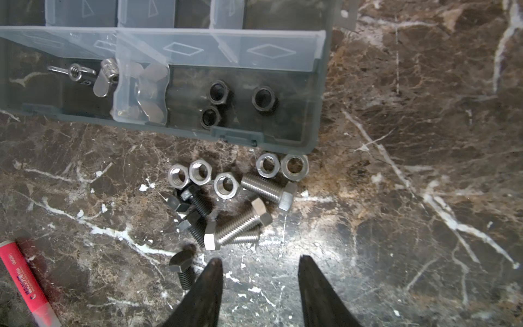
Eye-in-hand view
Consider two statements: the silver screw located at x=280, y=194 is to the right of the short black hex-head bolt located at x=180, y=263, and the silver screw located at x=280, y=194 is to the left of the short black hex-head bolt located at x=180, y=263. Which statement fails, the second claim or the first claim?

the second claim

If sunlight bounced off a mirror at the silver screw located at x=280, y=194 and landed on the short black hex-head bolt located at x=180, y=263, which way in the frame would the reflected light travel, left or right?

left

